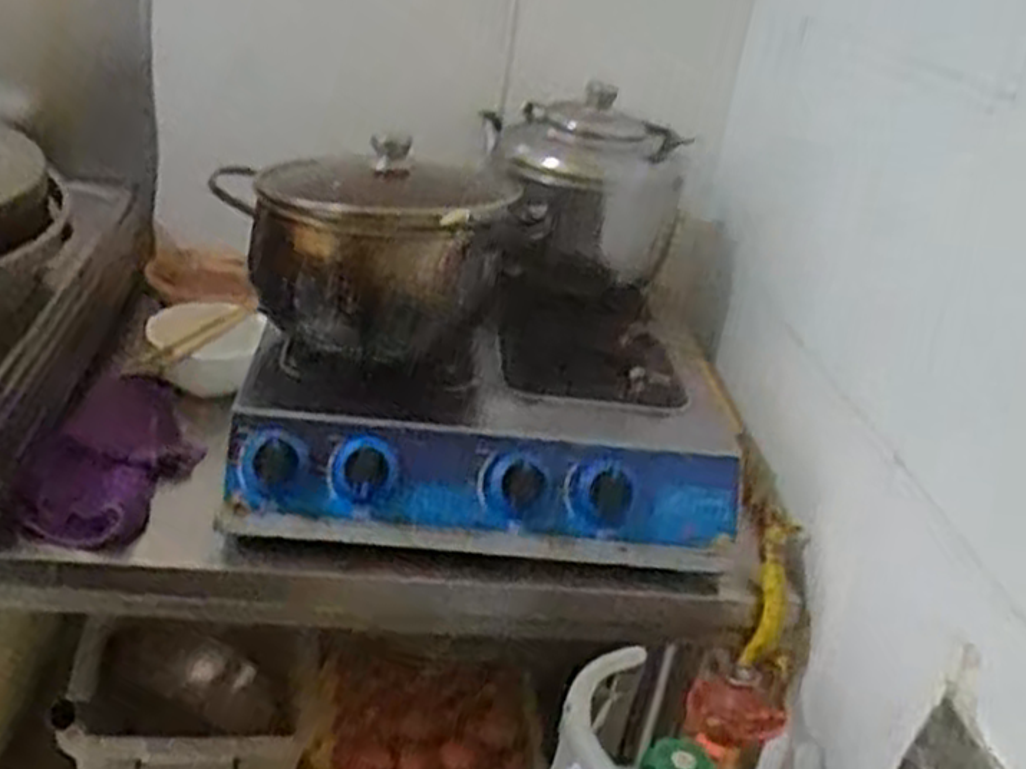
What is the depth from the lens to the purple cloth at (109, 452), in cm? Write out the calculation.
Edges: (166, 387), (42, 543)
Actual span parallel to the image plane: about 19.5 cm
Apparent span = sqrt((166 - 42)^2 + (543 - 387)^2) = 199 px
Focal length: about 1100 px
Depth = focal length * actual span / apparent span = 1100 * 19.5 / 199 = 107.8 cm
